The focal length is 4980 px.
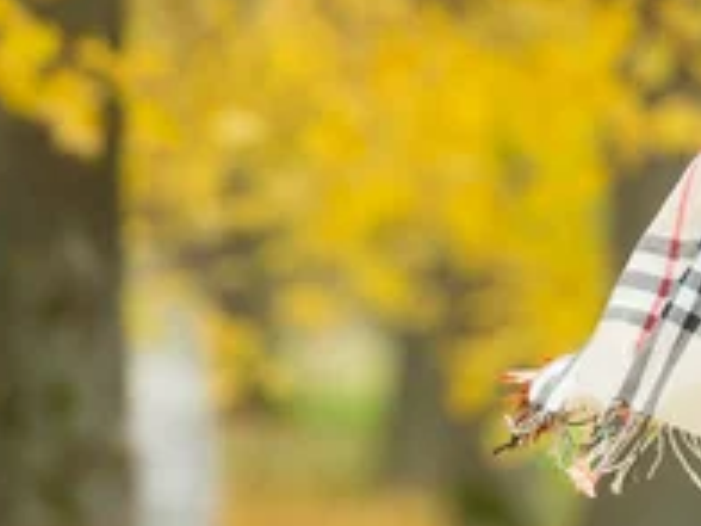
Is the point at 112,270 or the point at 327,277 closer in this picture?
the point at 112,270

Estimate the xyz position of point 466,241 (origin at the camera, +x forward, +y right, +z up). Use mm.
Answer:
(24808, 579, 107)

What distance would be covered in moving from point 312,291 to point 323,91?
9.36 metres

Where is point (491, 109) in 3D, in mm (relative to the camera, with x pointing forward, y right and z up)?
(19657, 558, 607)

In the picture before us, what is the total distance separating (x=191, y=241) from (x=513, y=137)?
1154cm

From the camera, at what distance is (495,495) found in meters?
36.3

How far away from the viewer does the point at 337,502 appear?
3967 cm

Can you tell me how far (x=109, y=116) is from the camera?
54.6 ft

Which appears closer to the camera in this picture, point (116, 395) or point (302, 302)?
point (116, 395)

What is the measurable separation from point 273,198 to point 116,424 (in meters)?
12.1

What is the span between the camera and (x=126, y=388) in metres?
17.0

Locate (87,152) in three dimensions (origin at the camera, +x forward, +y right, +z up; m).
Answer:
(16.05, -0.85, 0.36)

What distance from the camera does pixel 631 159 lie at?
19400 millimetres

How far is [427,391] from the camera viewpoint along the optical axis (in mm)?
41802

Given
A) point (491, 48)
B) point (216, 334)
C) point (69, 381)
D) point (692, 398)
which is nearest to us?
point (692, 398)

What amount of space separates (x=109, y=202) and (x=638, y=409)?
30.1 ft

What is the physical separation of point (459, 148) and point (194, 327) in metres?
7.63

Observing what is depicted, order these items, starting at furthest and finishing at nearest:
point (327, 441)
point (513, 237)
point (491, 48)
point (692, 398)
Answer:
1. point (327, 441)
2. point (513, 237)
3. point (491, 48)
4. point (692, 398)

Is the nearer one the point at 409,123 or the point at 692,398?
the point at 692,398

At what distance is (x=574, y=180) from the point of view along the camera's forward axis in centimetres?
2034

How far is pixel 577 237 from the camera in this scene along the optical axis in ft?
80.2

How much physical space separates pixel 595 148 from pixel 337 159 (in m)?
1.13

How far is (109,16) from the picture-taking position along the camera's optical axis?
15937mm
